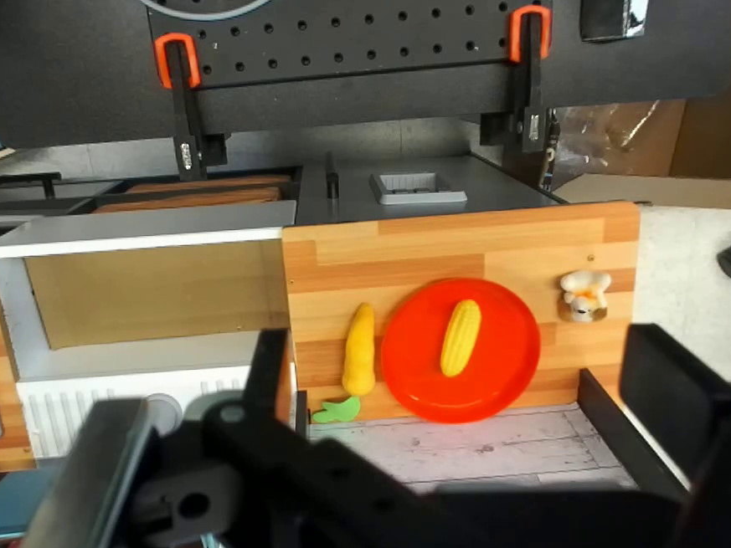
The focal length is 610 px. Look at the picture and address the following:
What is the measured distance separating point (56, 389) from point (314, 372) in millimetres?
300

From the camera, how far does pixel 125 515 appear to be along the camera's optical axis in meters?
0.088

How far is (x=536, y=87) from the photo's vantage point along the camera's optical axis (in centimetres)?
46.5

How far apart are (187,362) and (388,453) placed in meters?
0.261

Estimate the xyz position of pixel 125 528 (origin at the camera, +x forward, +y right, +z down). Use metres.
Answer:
(0.086, -0.034, 0.036)

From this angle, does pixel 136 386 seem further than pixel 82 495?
Yes

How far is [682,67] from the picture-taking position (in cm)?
49.1

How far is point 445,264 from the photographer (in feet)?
2.221

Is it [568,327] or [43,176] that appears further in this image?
[43,176]

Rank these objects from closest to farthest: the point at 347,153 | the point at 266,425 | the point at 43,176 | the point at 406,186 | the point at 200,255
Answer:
1. the point at 266,425
2. the point at 200,255
3. the point at 406,186
4. the point at 43,176
5. the point at 347,153

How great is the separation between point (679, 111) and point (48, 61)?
112.7 cm

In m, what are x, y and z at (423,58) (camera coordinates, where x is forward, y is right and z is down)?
(0.474, 0.044, -0.166)

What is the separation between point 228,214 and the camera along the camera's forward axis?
0.749 metres

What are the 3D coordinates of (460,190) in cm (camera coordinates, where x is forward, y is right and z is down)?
(81.1, 12.5, -11.0)

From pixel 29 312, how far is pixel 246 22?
1.607 ft

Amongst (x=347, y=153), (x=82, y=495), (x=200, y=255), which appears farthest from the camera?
(x=347, y=153)

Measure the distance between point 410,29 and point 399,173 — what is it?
17.05 inches

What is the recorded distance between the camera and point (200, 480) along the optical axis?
0.361ft

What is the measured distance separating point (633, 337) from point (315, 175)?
32.85 inches

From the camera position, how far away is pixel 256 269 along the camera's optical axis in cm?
77.5

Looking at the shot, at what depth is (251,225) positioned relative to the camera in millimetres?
691

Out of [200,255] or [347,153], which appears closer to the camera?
[200,255]

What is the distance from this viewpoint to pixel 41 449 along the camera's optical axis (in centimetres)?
72.2
